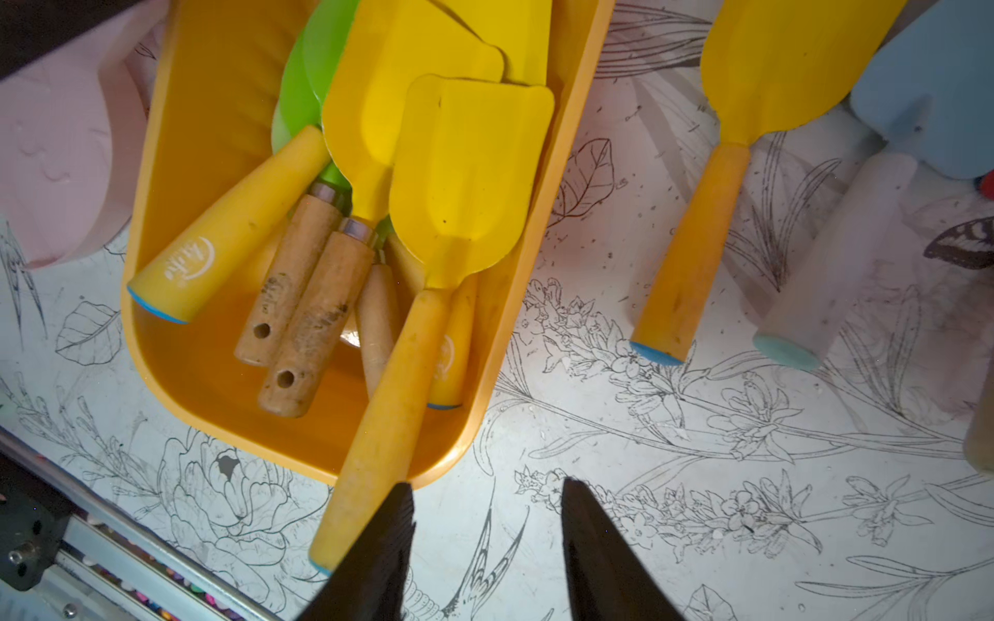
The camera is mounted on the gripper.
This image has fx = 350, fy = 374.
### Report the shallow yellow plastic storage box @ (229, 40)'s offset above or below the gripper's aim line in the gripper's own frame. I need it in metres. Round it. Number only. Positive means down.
-0.12

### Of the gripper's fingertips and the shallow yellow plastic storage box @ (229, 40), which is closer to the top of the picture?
the shallow yellow plastic storage box @ (229, 40)

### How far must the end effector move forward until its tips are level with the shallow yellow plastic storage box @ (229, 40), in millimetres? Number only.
127

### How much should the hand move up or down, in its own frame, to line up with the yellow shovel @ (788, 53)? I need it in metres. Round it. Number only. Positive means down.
-0.11

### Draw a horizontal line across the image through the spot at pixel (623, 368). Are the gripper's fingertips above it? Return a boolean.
false

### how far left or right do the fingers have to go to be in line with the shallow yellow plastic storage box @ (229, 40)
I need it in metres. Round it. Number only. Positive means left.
+0.12

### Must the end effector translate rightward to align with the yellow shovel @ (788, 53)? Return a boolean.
true

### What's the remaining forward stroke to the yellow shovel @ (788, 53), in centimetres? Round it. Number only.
14

